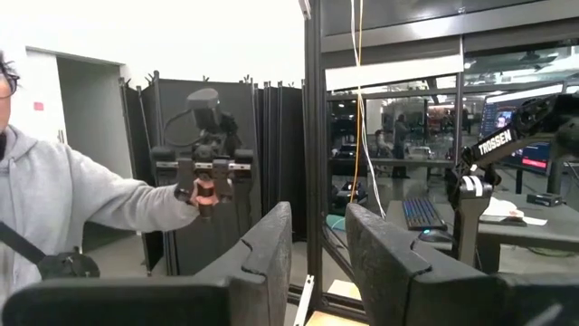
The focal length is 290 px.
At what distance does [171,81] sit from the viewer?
2.516 metres

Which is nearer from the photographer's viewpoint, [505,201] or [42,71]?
[505,201]

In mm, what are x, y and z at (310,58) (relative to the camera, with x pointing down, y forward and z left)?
(-282, 778, -40)

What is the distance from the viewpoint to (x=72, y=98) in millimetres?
3330

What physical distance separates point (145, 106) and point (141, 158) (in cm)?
50.6

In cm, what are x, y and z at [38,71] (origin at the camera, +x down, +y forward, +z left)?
(-95.7, 296.1, 263.1)

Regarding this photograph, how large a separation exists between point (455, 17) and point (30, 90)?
450.6 centimetres

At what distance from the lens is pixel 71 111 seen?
334.0 cm

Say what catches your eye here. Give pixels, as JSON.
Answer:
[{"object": "grey hoodie", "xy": [63, 213]}]

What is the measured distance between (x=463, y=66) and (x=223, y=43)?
9.202ft

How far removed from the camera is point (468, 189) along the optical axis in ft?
1.995

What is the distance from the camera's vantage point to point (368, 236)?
0.263ft

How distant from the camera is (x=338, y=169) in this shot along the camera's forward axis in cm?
469.4

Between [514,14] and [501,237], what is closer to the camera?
[501,237]

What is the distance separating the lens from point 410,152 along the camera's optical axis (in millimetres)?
4106

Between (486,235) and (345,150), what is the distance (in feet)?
11.638

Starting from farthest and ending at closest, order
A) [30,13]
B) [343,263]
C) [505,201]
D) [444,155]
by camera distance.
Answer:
[444,155], [30,13], [505,201], [343,263]

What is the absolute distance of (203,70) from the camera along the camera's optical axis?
10.904 feet
